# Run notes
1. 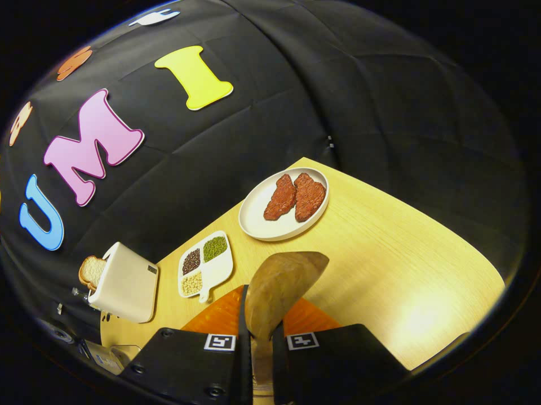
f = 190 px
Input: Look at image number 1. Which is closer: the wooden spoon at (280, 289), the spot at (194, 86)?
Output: The wooden spoon at (280, 289).
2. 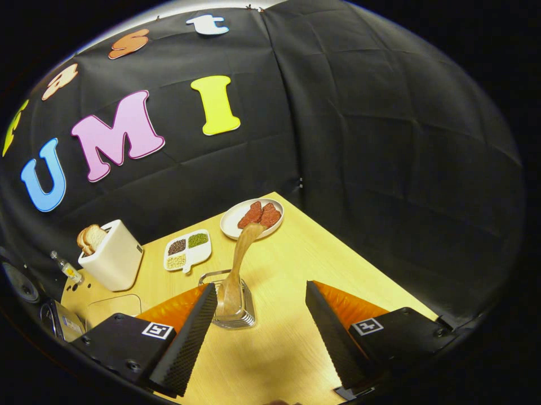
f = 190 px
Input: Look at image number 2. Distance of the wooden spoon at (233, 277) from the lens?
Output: 25 centimeters.
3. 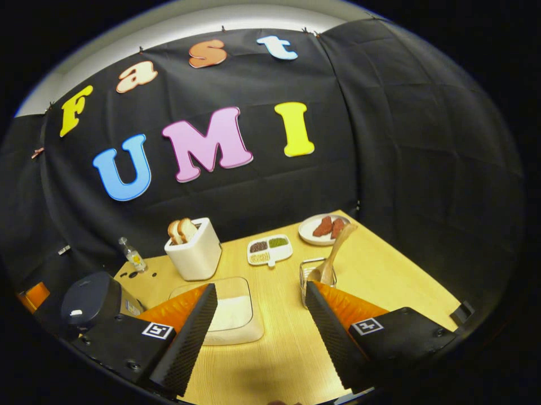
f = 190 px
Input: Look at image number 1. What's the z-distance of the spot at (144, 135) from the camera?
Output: 40 centimeters.
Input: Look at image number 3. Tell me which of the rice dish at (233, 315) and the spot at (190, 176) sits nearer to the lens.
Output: The rice dish at (233, 315).
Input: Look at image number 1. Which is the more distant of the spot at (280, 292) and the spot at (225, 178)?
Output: The spot at (225, 178).
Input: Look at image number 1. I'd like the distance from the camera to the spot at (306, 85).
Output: 54 centimeters.
